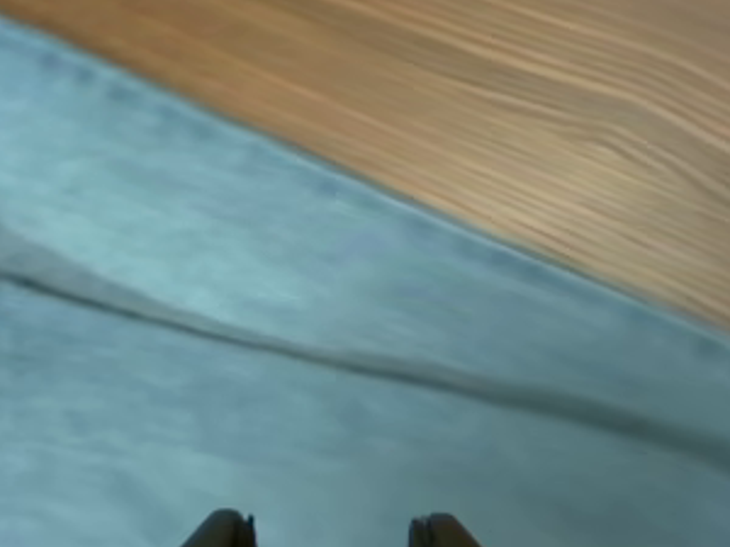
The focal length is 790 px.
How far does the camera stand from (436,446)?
325mm

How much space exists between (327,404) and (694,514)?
0.149 metres

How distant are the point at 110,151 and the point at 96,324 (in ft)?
0.261

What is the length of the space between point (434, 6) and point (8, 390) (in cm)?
25.8

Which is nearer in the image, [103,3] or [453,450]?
[453,450]

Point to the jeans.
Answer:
(285,390)

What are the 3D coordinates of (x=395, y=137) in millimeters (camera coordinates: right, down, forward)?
(12, -58, 334)

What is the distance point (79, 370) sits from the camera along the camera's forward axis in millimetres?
355

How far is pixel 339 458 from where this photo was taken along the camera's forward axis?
0.333 metres

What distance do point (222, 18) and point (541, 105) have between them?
0.146 meters

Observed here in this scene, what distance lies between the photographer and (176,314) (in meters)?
0.349

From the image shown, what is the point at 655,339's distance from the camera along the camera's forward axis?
1.021 feet

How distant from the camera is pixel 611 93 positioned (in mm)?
318

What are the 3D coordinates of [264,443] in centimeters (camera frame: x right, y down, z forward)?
(-4.4, 7.3, 33.8)

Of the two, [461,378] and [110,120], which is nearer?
[461,378]

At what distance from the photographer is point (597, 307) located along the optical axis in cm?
31.6

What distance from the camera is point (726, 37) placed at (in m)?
0.311
